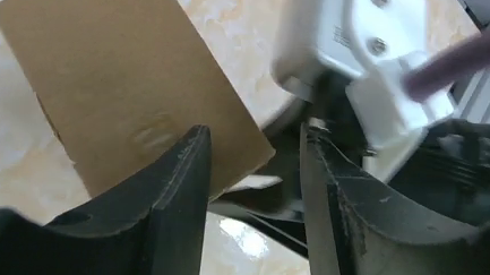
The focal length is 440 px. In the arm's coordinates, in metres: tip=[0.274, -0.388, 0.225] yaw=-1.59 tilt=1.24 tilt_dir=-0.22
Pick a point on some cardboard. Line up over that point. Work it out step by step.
Cardboard: at (121, 71)
Where the gripper would land: (229, 144)
Error right in the picture ≈ -0.039 m
Error up in the picture ≈ 0.025 m
Picture right, in the arm's axes = (cos(yaw), sin(yaw)) = (cos(-1.59), sin(-1.59)) = (-0.019, -1.000)
Picture up, in the arm's axes = (-sin(yaw), cos(yaw)) = (1.000, -0.019)
Move = error right × picture right + error up × picture up = -0.039 × (-0.019, -1.000) + 0.025 × (1.000, -0.019) = (0.026, 0.039) m
Target = tip + move = (0.274, -0.388) + (0.026, 0.039) = (0.300, -0.349) m
Length of the move = √(0.026² + 0.039²) = 0.047 m
Lined up to begin with (within 0.02 m)? 0.047 ≥ 0.02, so no
